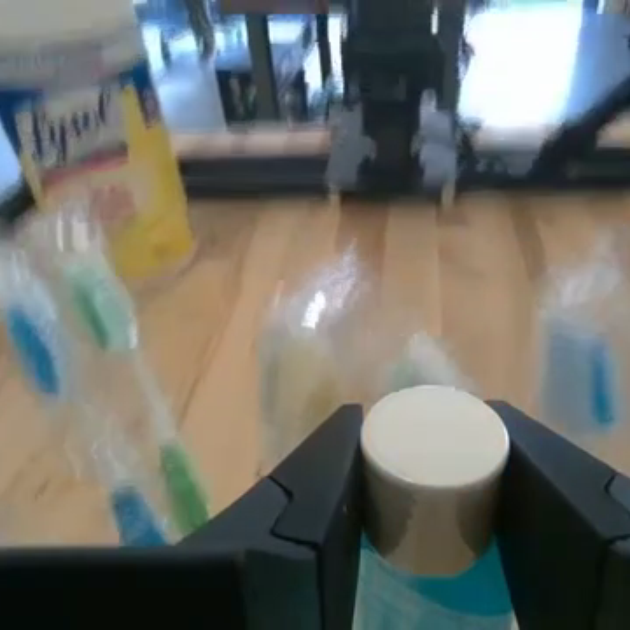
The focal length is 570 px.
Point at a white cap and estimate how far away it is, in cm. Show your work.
Pixel: (434, 445)
Endpoints: (434, 385), (434, 574)
Apparent span = 574 - 385 = 189 px
Real span ~ 2.9 cm
Distance = focal length * real span / apparent span = 570 * 2.9 / 189 = 8.7 cm
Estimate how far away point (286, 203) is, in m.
0.559
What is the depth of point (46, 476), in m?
0.314
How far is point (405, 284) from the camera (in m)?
0.442
